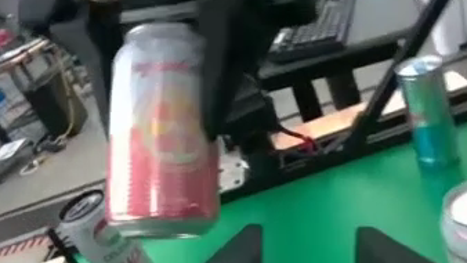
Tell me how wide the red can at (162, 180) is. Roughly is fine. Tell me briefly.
The width of the red can at (162, 180) is 50 mm.

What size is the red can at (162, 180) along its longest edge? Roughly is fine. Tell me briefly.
The actual length of the red can at (162, 180) is close to 121 mm.

